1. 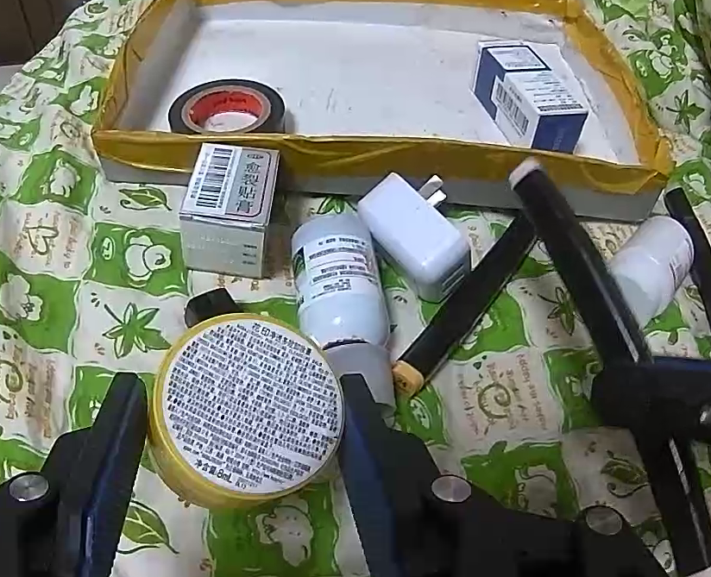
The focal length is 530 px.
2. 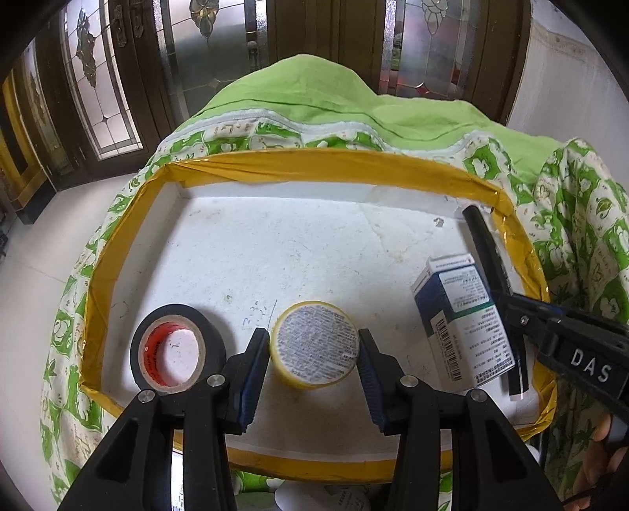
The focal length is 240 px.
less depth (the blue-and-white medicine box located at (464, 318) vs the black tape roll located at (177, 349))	The blue-and-white medicine box
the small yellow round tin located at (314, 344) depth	10.1 cm
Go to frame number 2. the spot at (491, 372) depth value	9.0 cm
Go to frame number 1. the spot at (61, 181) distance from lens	22.1 cm
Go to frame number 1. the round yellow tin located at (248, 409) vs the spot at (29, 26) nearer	The round yellow tin located at (248, 409)
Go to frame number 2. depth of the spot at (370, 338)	10.5 cm
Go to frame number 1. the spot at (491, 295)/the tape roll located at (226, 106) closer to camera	The spot at (491, 295)
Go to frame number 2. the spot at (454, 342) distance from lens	10.7 cm
